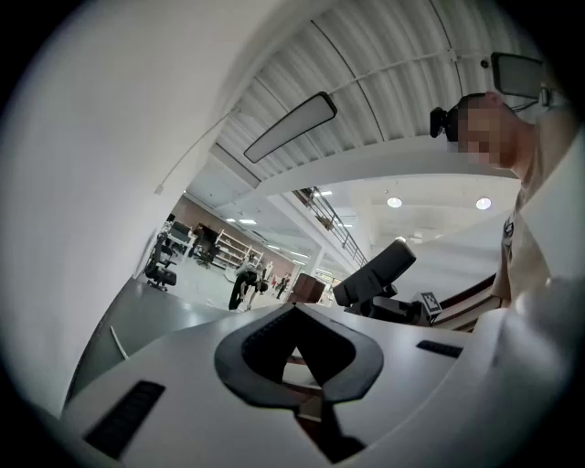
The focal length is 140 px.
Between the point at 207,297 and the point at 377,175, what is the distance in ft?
13.45

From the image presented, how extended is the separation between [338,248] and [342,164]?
12.165 feet

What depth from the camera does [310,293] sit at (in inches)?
34.30

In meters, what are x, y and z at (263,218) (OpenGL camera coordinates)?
(-1.019, 0.650, -4.802)

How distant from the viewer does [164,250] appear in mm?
2321

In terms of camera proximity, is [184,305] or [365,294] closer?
[365,294]

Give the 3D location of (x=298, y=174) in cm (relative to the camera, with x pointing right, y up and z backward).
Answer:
(8.4, 87.2, -183.1)

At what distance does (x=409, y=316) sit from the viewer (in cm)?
21.9

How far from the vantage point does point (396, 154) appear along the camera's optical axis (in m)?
0.86

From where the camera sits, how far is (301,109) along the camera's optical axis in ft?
2.50

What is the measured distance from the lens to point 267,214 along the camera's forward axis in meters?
4.26

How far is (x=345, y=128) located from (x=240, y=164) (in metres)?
2.00

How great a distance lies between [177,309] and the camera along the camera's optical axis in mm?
1535

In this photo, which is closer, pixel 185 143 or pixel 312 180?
pixel 185 143

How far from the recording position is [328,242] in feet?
14.03

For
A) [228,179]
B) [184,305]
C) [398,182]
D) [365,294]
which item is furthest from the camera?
[398,182]

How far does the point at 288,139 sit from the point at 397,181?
515.6 cm

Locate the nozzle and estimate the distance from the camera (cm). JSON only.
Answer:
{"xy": [375, 273], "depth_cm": 30.6}
